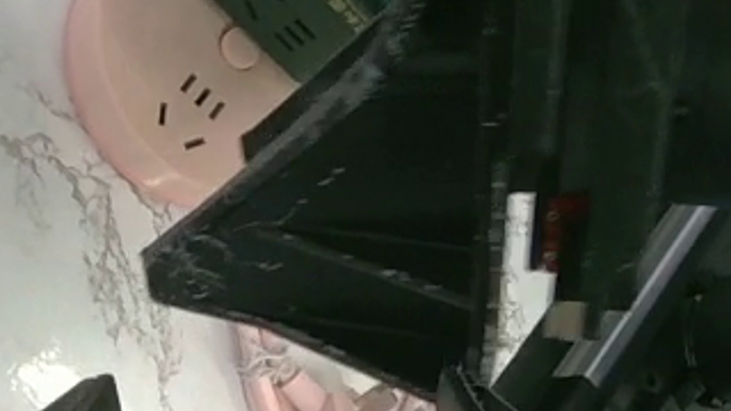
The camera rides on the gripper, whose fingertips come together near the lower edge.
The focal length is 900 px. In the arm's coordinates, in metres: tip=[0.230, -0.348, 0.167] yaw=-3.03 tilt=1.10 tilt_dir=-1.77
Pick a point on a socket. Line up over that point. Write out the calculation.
Socket: at (172, 78)
Spot straight below the gripper: (30, 406)
Error right in the picture ≈ 0.033 m
Error up in the picture ≈ 0.102 m
Picture right, in the arm's axes = (cos(yaw), sin(yaw)) = (cos(-3.03), sin(-3.03)) = (-0.994, -0.111)
Picture up, in the arm's axes = (-sin(yaw), cos(yaw)) = (0.111, -0.994)
Move = error right · picture right + error up · picture up = 0.033 · (-0.994, -0.111) + 0.102 · (0.111, -0.994) = (-0.021, -0.105) m
Goal = tip + move = (0.230, -0.348) + (-0.021, -0.105) = (0.209, -0.453) m
Length of the move = √((-0.021)² + (-0.105)²) = 0.107 m
Lined up already (within 0.02 m)? 0.107 ≥ 0.02, so no
